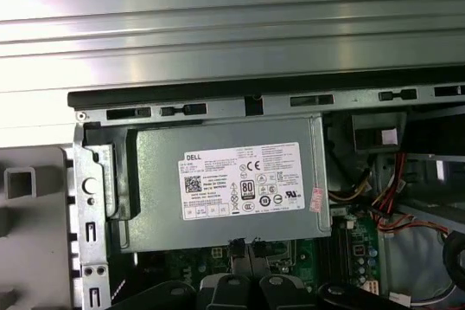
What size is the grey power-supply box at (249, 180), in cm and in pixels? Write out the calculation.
Real size ≈ 11.8 cm
Opposite edges: (138, 189), (325, 175)
Size in pixels = √((325 − 138)² + (189 − 175)²) = 188 px
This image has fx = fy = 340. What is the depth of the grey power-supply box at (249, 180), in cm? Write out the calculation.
Distance from the camera = focal length × real size ÷ size in pixels = 340 × 11.8 ÷ 188 = 21.3 cm
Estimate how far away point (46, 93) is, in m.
0.37
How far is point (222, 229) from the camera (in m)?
0.21
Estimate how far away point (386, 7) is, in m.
0.38
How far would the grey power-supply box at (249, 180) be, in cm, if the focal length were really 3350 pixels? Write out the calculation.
Distance from the camera = focal length × real size ÷ size in pixels = 3350 × 11.8 ÷ 188 = 210.3 cm
